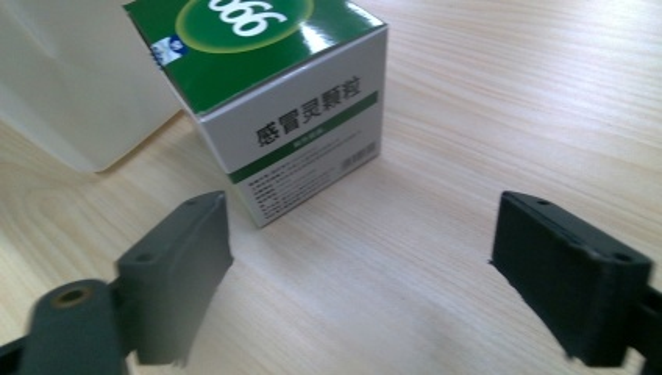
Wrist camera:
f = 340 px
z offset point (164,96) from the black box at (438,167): not in the image
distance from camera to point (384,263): 150 millimetres
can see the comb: no
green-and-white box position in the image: (289,100)
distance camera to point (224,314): 142 millimetres
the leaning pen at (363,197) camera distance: not found
